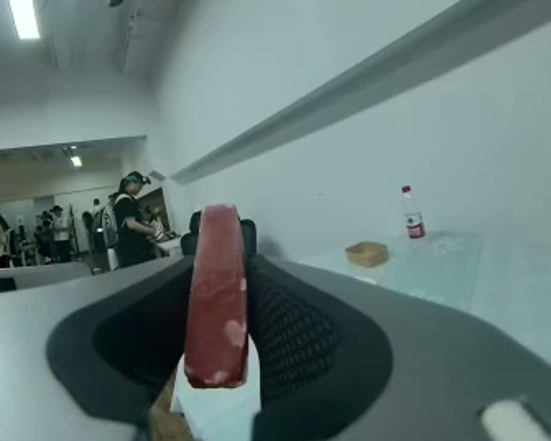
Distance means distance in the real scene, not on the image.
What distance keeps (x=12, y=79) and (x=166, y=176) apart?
257.2cm

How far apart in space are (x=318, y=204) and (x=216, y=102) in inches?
43.36

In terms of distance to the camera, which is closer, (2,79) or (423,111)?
(423,111)

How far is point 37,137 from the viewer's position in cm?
209.5

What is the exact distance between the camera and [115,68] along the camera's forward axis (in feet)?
8.430

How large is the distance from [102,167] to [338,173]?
217.06 inches

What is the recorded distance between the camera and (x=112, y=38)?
201.2 cm

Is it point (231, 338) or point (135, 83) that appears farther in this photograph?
point (135, 83)

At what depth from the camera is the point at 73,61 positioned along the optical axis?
2.122 metres

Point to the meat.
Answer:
[214, 293]

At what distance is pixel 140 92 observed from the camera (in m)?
2.837

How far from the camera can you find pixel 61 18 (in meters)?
1.368

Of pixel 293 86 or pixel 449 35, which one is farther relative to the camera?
pixel 293 86

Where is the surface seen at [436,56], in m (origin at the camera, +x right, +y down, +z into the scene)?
(0.667, -0.576, 0.772)

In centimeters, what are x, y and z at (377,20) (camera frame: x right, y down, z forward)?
(42.9, -71.2, 72.8)

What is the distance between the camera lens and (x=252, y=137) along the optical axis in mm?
1789

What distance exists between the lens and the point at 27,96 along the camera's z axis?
6.281 feet

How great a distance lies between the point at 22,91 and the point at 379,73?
3900 mm
